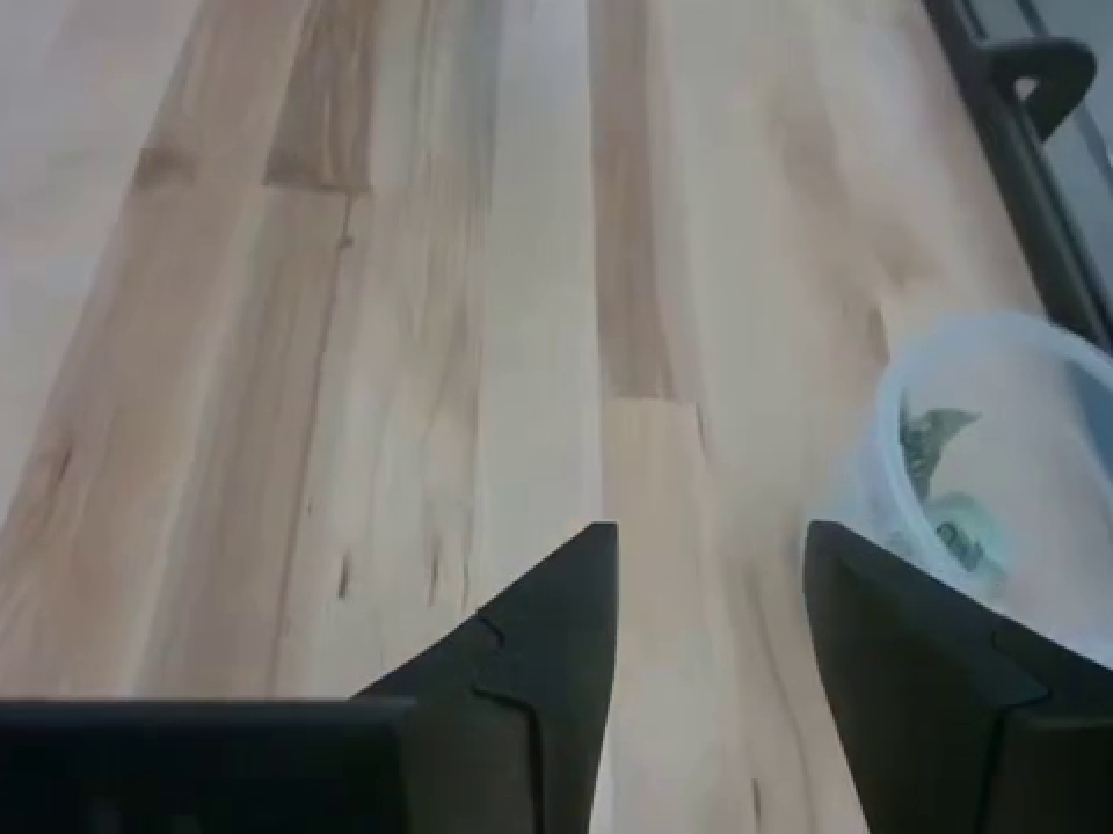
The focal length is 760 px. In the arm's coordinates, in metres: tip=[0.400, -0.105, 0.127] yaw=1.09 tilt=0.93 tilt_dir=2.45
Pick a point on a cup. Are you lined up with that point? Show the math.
Cup: pixel (1035, 496)
Spot straight below the gripper: (551, 711)
Offset right in the picture ≈ 0.154 m
Offset up in the picture ≈ 0.069 m
Picture right, in the arm's axes = (cos(yaw), sin(yaw)) = (cos(1.09), sin(1.09)) = (0.462, 0.887)
Picture up, in the arm's axes = (-sin(yaw), cos(yaw)) = (-0.887, 0.462)
Move = offset right · picture right + offset up · picture up = 0.154 · (0.462, 0.887) + 0.069 · (-0.887, 0.462) = (0.010, 0.168) m
Goal = tip + move = (0.400, -0.105) + (0.010, 0.168) = (0.410, 0.063) m
Length of the move = √(0.010² + 0.168²) = 0.168 m
Lined up (within 0.02 m)? 0.168 ≥ 0.02, so no
